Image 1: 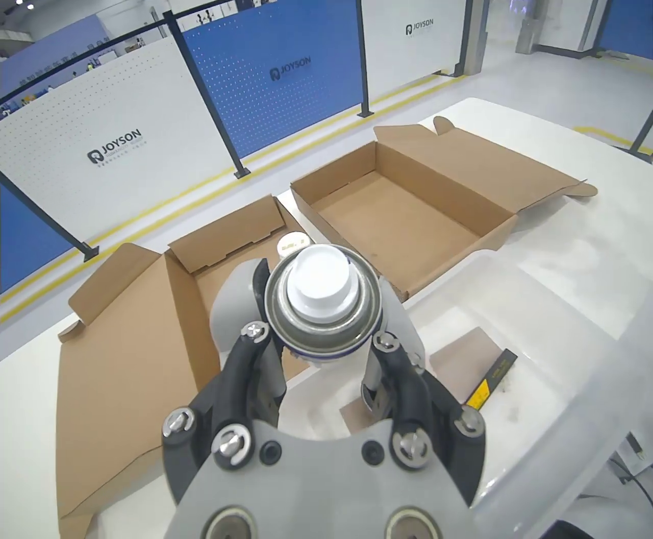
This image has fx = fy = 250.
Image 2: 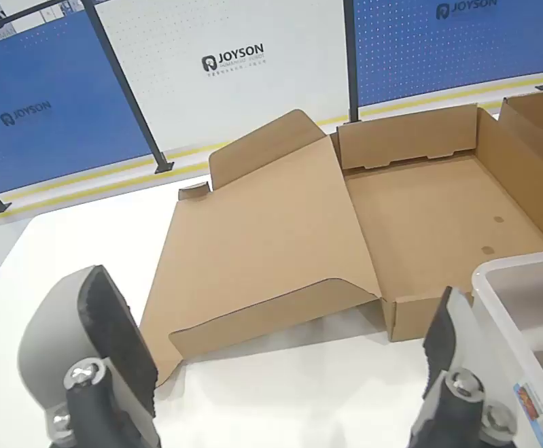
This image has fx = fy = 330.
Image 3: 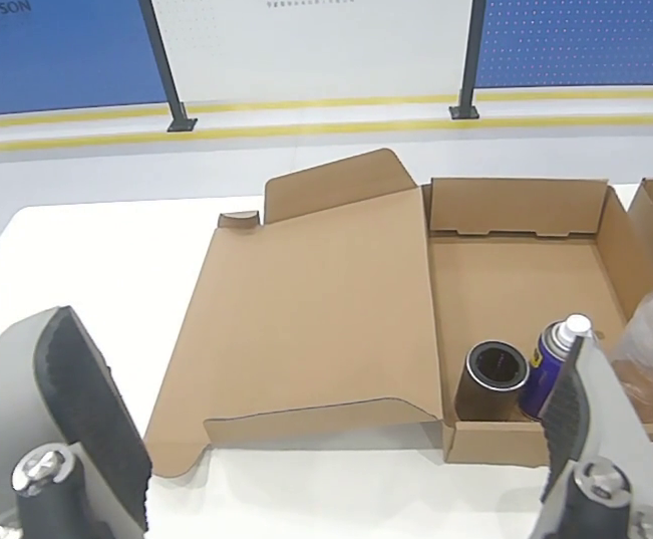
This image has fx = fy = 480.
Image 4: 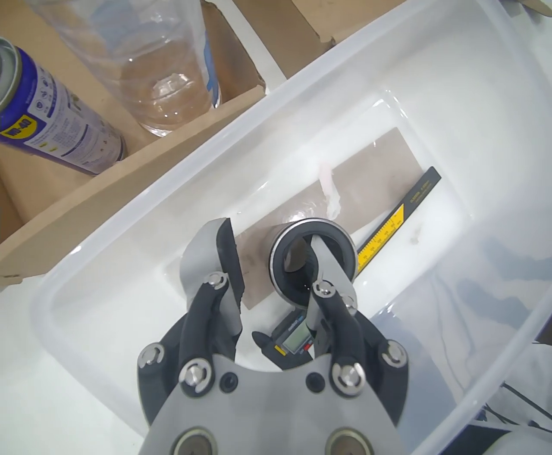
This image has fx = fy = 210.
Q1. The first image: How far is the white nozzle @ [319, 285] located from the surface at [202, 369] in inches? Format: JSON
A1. {"result_in": 11.0}

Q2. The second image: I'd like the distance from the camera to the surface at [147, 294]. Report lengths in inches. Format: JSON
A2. {"result_in": 16.3}

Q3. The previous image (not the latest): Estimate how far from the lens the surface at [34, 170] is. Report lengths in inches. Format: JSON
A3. {"result_in": 94.8}

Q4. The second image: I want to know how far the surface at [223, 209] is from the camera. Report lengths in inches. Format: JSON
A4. {"result_in": 19.2}

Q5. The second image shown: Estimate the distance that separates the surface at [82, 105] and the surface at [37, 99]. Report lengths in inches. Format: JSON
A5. {"result_in": 11.6}

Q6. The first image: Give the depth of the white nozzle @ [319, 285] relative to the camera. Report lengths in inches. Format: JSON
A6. {"result_in": 3.7}

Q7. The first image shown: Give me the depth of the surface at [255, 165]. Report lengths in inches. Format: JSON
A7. {"result_in": 90.4}

